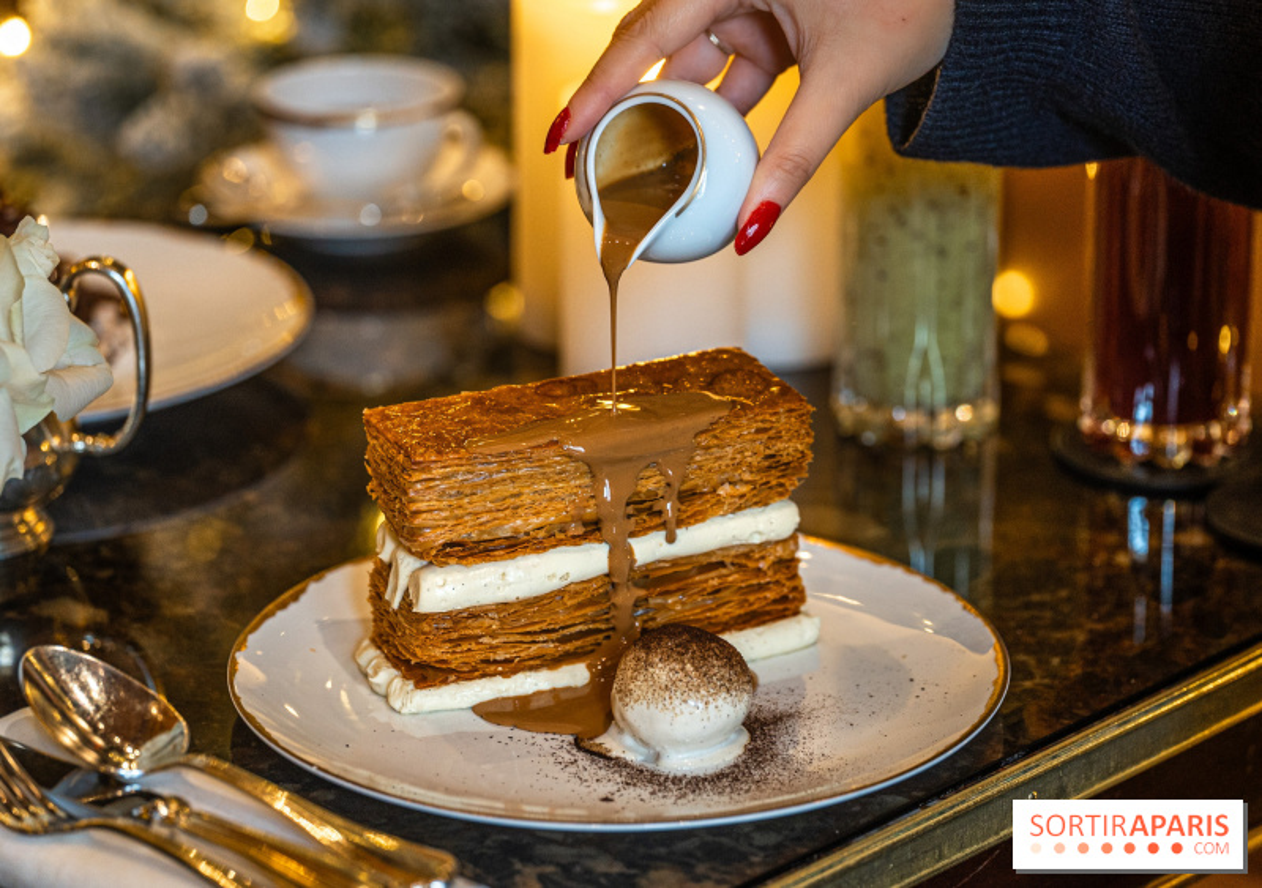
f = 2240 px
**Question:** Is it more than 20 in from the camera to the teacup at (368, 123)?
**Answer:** yes

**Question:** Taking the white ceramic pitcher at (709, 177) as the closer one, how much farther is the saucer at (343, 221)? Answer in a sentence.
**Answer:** Along the optical axis, the saucer at (343, 221) is offset behind the white ceramic pitcher at (709, 177) by 14.7 in.

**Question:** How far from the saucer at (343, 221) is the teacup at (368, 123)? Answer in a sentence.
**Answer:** The segment joining the teacup at (368, 123) and the saucer at (343, 221) has a length of 1.8 in.

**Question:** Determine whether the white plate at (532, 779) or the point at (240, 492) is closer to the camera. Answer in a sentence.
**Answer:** Between the white plate at (532, 779) and the point at (240, 492), the lens is nearest to the white plate at (532, 779).

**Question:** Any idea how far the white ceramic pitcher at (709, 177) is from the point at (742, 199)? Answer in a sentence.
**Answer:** distance from the white ceramic pitcher at (709, 177) to the point at (742, 199) is roughly 0.5 in

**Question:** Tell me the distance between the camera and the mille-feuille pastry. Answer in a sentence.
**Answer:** The depth of the mille-feuille pastry is 25.0 in.

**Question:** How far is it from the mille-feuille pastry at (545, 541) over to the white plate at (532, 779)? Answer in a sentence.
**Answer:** The actual distance between the mille-feuille pastry at (545, 541) and the white plate at (532, 779) is close to 2.8 in.

